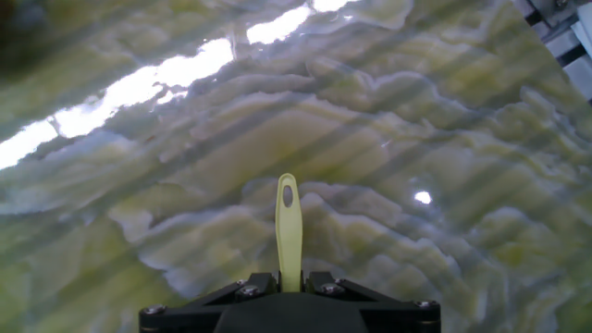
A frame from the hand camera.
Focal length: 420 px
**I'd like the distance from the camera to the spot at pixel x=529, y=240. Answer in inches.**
11.4 inches

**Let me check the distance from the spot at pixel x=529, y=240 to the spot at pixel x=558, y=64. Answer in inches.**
5.4 inches

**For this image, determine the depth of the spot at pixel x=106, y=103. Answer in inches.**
11.5 inches

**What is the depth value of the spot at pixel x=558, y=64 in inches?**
12.7 inches

